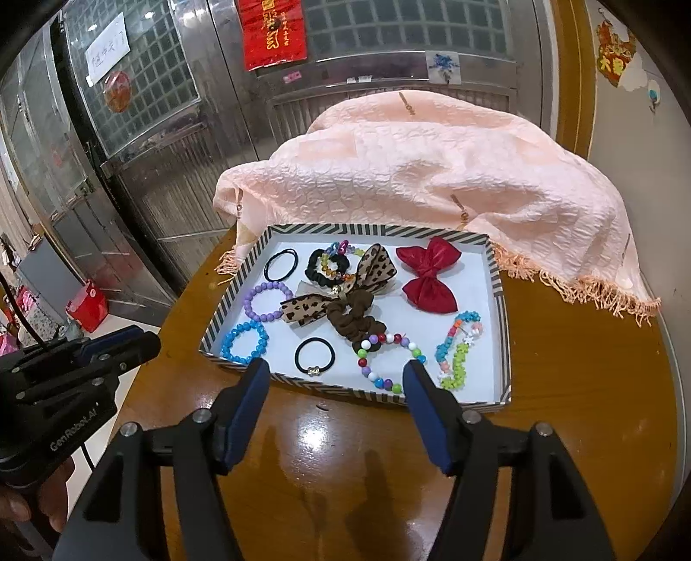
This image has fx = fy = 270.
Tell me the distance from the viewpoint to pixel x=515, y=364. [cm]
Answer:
Depth: 23.1 centimeters.
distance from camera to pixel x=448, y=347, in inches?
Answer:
Around 10.0 inches.
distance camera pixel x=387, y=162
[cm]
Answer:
The camera is 34.3 centimeters from pixel x=387, y=162.
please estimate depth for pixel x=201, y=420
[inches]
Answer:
2.8 inches from the camera.
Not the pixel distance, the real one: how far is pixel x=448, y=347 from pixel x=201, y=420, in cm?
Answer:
It comes to 24.5 centimeters.
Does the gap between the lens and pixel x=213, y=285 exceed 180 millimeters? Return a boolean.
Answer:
true
